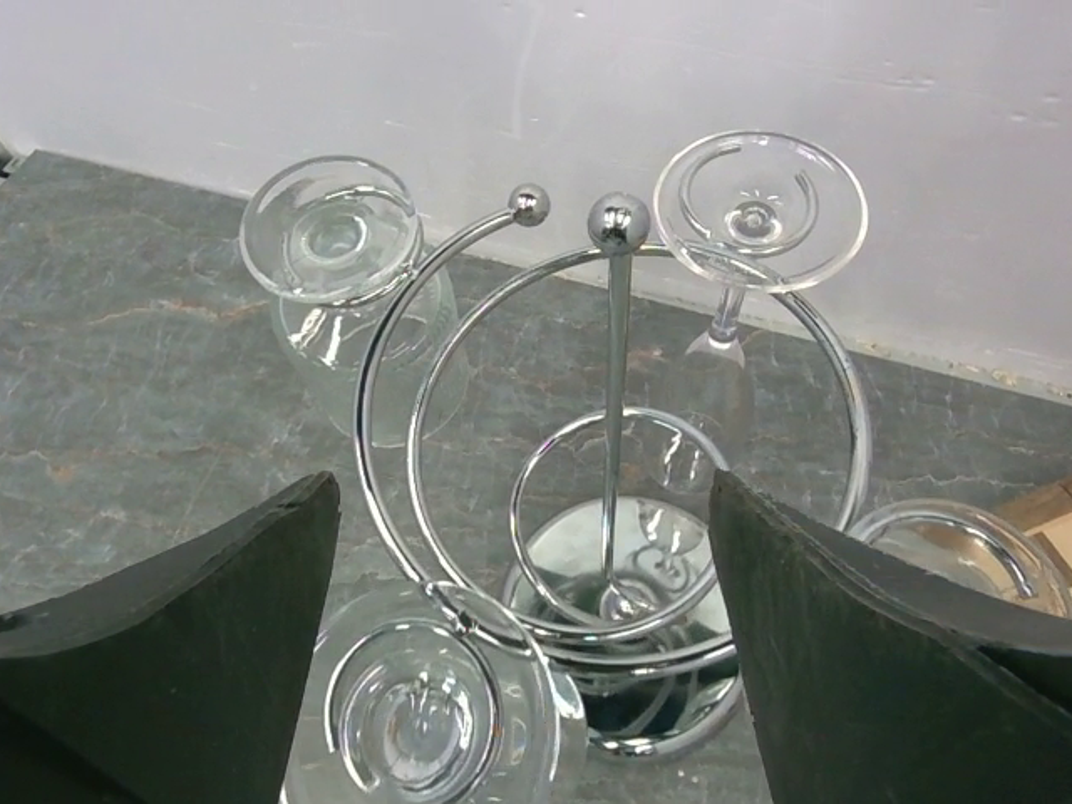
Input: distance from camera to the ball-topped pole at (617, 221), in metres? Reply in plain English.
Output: The estimated depth of the ball-topped pole at (617, 221) from the camera is 0.153 m.
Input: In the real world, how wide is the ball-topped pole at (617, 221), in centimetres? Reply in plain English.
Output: The breadth of the ball-topped pole at (617, 221) is about 1.3 cm.
